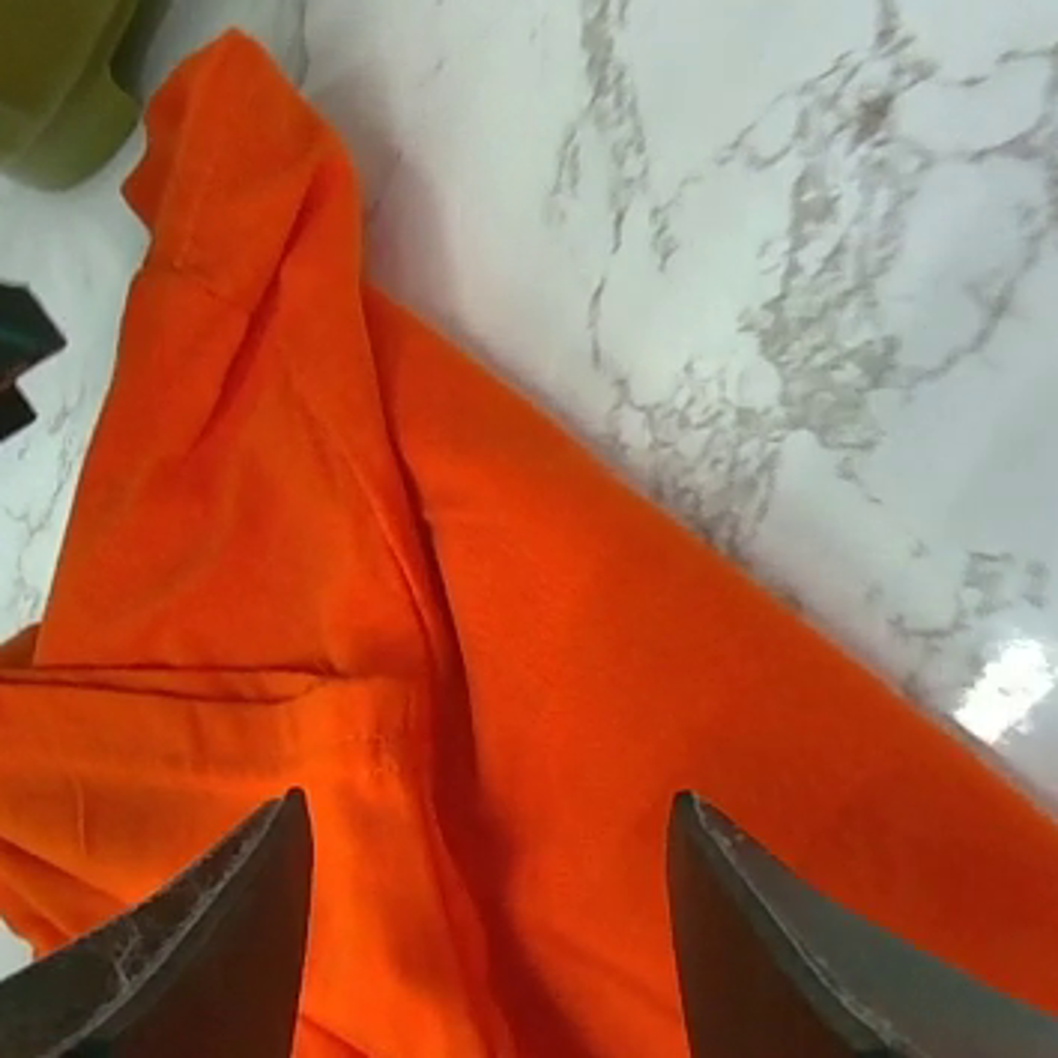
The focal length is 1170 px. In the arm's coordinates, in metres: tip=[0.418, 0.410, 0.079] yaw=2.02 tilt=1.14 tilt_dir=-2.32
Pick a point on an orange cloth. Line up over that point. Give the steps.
Orange cloth: pixel (351, 581)
Where the gripper would land: (712, 829)
Gap right in the picture ≈ -0.063 m
Gap up in the picture ≈ 0.048 m
Picture right, in the arm's axes = (cos(yaw), sin(yaw)) = (cos(2.02), sin(2.02)) = (-0.434, 0.901)
Picture up, in the arm's axes = (-sin(yaw), cos(yaw)) = (-0.901, -0.434)
Move = gap right · picture right + gap up · picture up = -0.063 · (-0.434, 0.901) + 0.048 · (-0.901, -0.434) = (-0.016, -0.078) m
Target = tip + move = (0.418, 0.410) + (-0.016, -0.078) = (0.402, 0.332) m
Length of the move = √((-0.016)² + (-0.078)²) = 0.080 m
Lined up already (within 0.02 m)? 0.080 ≥ 0.02, so no
